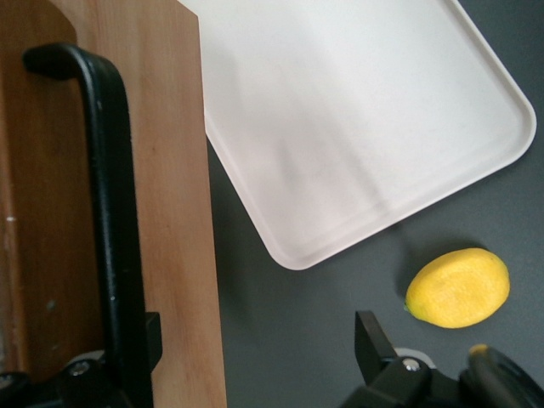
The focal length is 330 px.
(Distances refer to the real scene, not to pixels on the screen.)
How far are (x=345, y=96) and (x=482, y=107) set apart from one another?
0.12m

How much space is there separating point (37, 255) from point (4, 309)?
0.061 feet

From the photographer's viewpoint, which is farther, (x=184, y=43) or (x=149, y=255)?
(x=184, y=43)

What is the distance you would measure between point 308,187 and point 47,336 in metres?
0.27

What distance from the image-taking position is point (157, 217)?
173 millimetres

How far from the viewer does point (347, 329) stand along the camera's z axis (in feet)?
1.12

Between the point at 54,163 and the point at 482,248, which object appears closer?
the point at 54,163

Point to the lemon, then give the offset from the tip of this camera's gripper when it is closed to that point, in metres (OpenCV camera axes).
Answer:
[457, 287], offset (0.155, 0.014, 0.105)

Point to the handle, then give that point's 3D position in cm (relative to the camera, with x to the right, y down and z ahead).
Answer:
(106, 195), at (-5.2, -0.3, 9.9)

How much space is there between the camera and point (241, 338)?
39.4cm

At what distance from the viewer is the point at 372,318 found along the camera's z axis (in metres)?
0.13

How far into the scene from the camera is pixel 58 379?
0.09 m

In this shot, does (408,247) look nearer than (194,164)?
No

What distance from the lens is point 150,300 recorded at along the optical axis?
162 millimetres

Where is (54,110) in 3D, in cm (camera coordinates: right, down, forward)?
(-8.5, -3.6, 12.4)

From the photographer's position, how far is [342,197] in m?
0.33

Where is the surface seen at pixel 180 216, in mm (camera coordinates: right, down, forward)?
(-56, 7, 192)

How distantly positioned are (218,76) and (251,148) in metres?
0.09

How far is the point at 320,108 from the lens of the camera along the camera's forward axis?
333 mm
